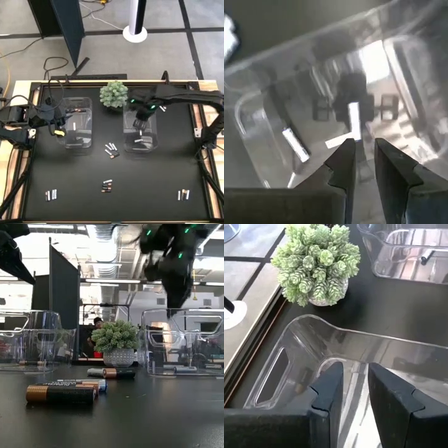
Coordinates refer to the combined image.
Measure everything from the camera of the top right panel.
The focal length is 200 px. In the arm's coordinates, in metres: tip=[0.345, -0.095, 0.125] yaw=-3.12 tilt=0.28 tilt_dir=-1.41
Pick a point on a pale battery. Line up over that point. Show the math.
Pale battery: at (354, 118)
Going straight down, the gripper lands at: (356, 120)
Gap right in the image ≈ -0.002 m
Gap up in the image ≈ 0.001 m
Image right, in the arm's axes = (cos(yaw), sin(yaw)) = (cos(-3.12), sin(-3.12)) = (-1.000, -0.022)
Image up, in the arm's axes = (-sin(yaw), cos(yaw)) = (0.022, -1.000)
Move = gap right × image right + gap up × image up = -0.002 × (-1.000, -0.022) + 0.001 × (0.022, -1.000) = (0.002, -0.001) m
Target = tip + move = (0.345, -0.095) + (0.002, -0.001) = (0.347, -0.096) m
Distance to move = √(0.002² + (-0.001)²) = 0.002 m
Lined up to begin with (within 0.02 m)? 0.002 < 0.02, so yes
